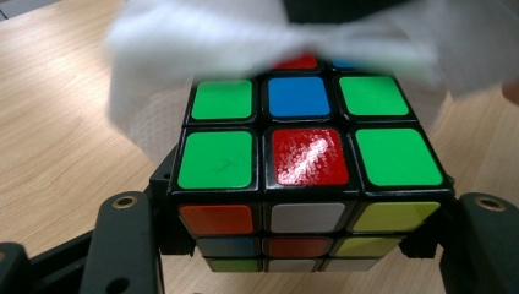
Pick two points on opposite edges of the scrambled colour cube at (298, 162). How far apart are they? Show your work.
Real size ≈ 6.3 cm
Edge pixels: (174, 162), (438, 162)
Size in pixels = 438 − 174 = 264 px
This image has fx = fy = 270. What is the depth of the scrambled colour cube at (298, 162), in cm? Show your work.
Distance from the camera = focal length × real size ÷ size in pixels = 270 × 6.3 ÷ 264 = 6.4 cm
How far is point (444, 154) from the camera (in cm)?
19.6
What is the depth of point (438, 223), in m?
0.07
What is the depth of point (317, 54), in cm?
8.8
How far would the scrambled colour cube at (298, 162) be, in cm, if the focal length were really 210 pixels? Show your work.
Distance from the camera = focal length × real size ÷ size in pixels = 210 × 6.3 ÷ 264 = 5.0 cm
